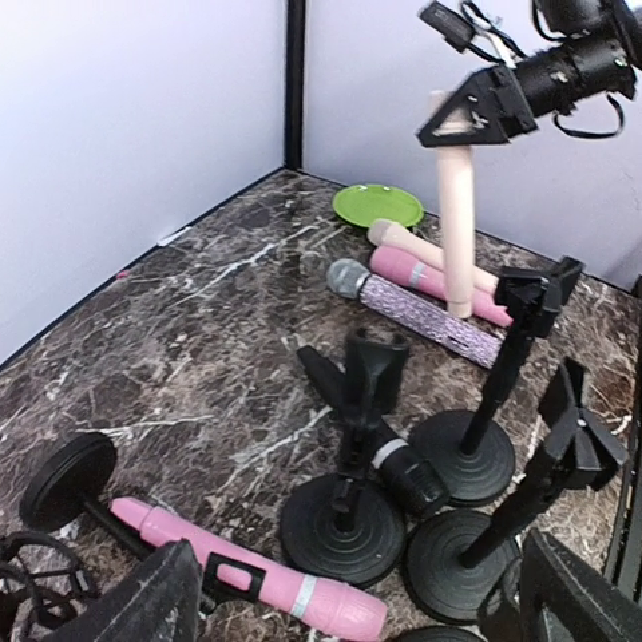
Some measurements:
How far must you still advance to be level with the black clip stand at (462, 549)? (Unit: m) A rough figure will do. -> 0.18 m
Is the black clip stand at (462, 549) left or right of the gripper, and by how much? (Unit: m) A rough figure will do. -> Right: 0.09 m
